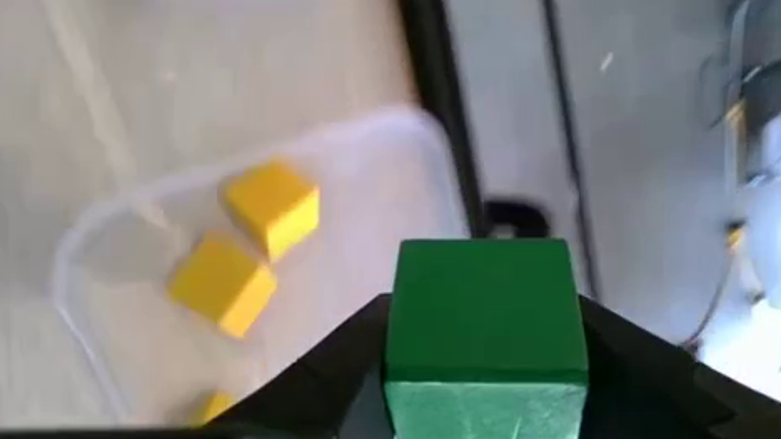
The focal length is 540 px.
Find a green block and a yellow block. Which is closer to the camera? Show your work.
Green block: pixel (484, 341), depth ~ 8.5 cm
Yellow block: pixel (221, 282), depth ~ 24.3 cm
Depths: 8.5 < 24.3
Answer: green block
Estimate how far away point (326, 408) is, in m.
0.063
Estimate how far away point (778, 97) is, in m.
2.639
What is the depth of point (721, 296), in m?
2.600
